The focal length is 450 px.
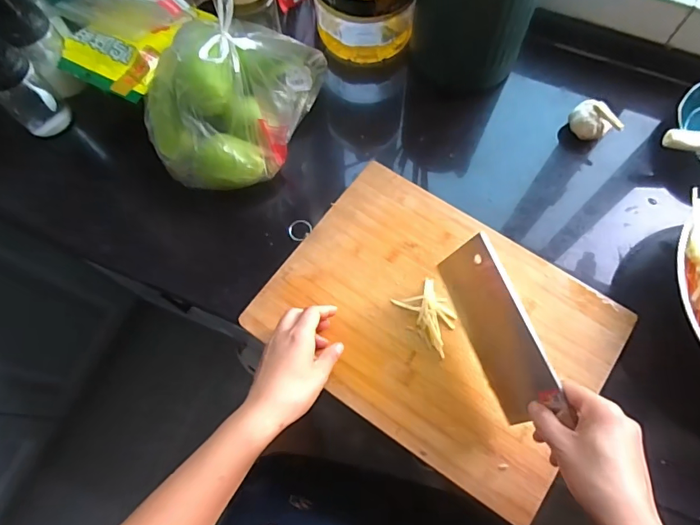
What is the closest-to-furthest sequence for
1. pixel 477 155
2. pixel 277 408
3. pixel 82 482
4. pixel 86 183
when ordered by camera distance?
pixel 277 408 → pixel 86 183 → pixel 477 155 → pixel 82 482

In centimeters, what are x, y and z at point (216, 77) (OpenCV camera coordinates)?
(-15.3, -21.3, 52.8)

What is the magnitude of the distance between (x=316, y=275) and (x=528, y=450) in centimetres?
29.7

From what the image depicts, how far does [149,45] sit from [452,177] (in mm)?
548

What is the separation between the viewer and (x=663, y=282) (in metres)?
0.554

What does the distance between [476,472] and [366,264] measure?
25.4cm

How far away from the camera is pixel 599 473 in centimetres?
33.2

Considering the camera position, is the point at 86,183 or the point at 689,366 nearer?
the point at 689,366

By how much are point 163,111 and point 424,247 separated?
37.0cm

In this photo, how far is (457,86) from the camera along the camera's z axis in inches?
25.22

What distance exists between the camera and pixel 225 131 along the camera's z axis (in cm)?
55.9

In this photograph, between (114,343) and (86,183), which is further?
(114,343)

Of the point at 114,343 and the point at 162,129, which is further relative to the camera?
the point at 114,343

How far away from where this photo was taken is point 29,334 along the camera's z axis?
0.926 metres

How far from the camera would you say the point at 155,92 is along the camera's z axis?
0.585 m

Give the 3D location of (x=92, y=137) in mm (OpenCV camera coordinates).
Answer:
(-381, -185, 684)

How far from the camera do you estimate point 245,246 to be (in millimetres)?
561

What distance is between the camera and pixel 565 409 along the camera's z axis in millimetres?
387

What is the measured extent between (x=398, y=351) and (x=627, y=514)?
25.0 cm

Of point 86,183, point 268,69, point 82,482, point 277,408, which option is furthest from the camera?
point 82,482

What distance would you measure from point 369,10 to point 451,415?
1.681 feet

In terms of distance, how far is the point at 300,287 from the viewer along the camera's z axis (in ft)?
1.752

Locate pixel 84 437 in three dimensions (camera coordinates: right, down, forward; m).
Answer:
(-0.667, 0.441, 1.143)
